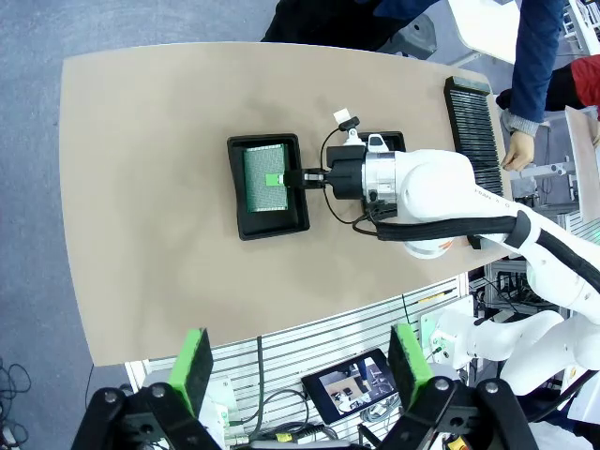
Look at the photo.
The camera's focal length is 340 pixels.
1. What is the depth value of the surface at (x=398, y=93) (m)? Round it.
0.77
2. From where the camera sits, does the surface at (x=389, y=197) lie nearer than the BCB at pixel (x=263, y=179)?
Yes
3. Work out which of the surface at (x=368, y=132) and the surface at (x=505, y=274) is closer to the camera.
surface at (x=368, y=132)
